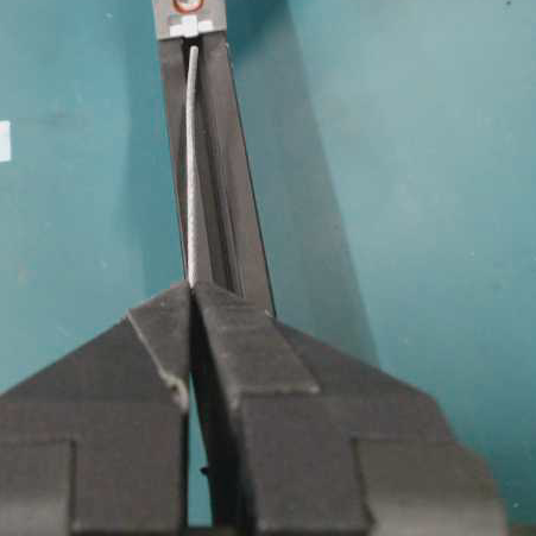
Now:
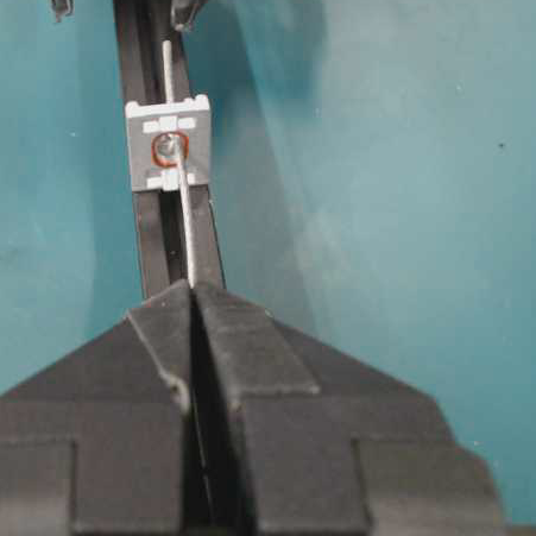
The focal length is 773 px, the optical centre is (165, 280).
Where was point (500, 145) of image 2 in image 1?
[508, 3]
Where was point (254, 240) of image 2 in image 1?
[274, 97]
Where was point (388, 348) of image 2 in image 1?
[395, 181]
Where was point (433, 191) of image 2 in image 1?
[442, 47]
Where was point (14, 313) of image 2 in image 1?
[60, 165]
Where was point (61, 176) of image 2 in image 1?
[99, 51]
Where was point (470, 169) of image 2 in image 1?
[478, 26]
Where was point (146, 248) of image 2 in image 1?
[170, 86]
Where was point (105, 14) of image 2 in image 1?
out of view
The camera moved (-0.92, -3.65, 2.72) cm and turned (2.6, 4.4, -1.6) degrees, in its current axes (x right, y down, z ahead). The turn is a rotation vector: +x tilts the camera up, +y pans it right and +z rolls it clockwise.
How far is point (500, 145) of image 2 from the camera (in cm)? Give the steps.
Match in image 1: (508, 3)
Lens distortion: small
With the camera's turn undone = (508, 3) rotated by (-2.6, -4.4, 1.6) degrees = (442, 58)
Shift in y = 58 - 145 = -87 px
Pixels from centre = 58 - 280 = -222 px
Depth = (focal length * move down - pixels from centre * move ahead) / shift = (773 * (-3.65) - (-222) * 2.72) / (-87) = (-2821.45 - (-603.84)) / (-87) = -2217.61 / (-87) = 25.5 cm
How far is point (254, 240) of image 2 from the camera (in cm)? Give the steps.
Match in image 1: (274, 97)
Lens distortion: small
With the camera's turn undone = (274, 97) rotated by (-2.6, -4.4, 1.6) degrees = (218, 137)
Shift in y = 137 - 240 = -103 px
Pixels from centre = 137 - 280 = -143 px
Depth = (focal length * move down - pixels from centre * move ahead) / shift = (773 * (-3.65) - (-143) * 2.72) / (-103) = (-2821.45 - (-388.96)) / (-103) = -2432.49 / (-103) = 23.6 cm
